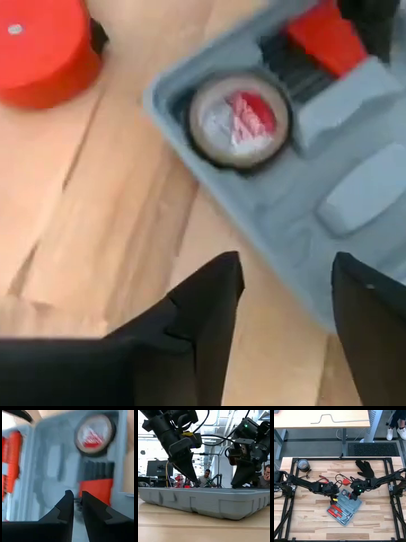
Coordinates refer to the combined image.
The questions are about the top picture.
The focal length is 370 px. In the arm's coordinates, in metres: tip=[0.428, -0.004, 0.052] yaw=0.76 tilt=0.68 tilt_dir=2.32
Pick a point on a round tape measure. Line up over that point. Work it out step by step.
Round tape measure: at (237, 119)
Going straight down, the gripper lands at: (278, 287)
Offset right in the image: about -0.018 m
Offset up in the image: about 0.068 m
Image right, in the arm's axes = (cos(yaw), sin(yaw)) = (cos(0.76), sin(0.76)) = (0.725, 0.689)
Image up, in the arm's axes = (-sin(yaw), cos(yaw)) = (-0.689, 0.725)
Move = offset right * image right + offset up * image up = -0.018 * (0.725, 0.689) + 0.068 * (-0.689, 0.725) = (-0.060, 0.037) m
Goal = tip + move = (0.428, -0.004) + (-0.060, 0.037) = (0.368, 0.033) m
Length of the move = sqrt((-0.060)^2 + 0.037^2) = 0.070 m
Lined up before moving (within 0.02 m)? 0.070 >= 0.02, so no
